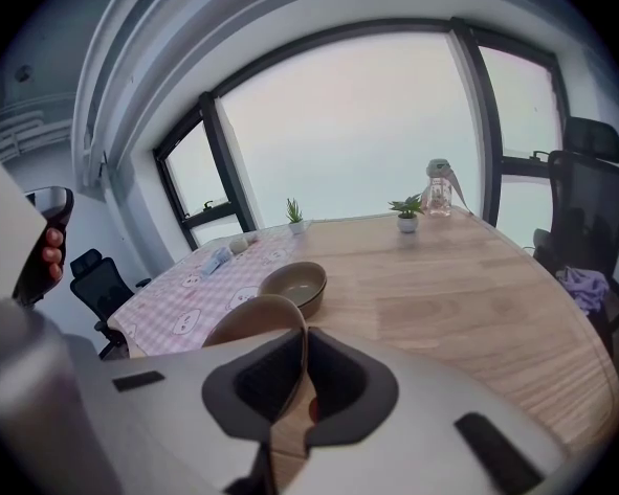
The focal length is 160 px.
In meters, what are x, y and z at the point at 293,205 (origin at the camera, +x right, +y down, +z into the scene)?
(-0.059, -0.160, 0.588)

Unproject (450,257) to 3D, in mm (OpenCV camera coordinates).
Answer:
(292, 21, 263)

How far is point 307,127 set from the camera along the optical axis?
813 mm

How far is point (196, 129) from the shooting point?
93.3 cm

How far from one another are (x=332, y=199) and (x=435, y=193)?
2.061 feet

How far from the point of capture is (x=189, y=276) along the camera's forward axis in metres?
0.506

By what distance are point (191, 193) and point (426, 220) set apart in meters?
1.813

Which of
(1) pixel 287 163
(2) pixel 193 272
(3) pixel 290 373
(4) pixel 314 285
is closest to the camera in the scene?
(3) pixel 290 373

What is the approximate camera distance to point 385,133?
2.337 ft

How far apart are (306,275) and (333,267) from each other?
0.089m

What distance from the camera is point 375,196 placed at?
2.941 ft

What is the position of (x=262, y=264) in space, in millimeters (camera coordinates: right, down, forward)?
(-140, 50, 458)

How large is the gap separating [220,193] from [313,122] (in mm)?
916

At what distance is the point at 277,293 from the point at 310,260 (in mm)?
153

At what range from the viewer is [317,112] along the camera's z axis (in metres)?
0.756

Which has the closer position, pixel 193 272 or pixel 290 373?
pixel 290 373

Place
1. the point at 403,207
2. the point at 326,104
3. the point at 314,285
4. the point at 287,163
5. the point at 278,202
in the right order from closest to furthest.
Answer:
the point at 314,285 → the point at 403,207 → the point at 326,104 → the point at 287,163 → the point at 278,202

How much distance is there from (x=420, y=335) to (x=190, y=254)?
41.57 inches

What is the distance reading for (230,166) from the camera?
100.7cm

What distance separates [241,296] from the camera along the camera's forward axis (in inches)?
13.29

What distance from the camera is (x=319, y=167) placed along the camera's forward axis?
914 mm

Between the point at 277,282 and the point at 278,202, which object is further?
the point at 278,202

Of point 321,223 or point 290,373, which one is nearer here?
point 290,373
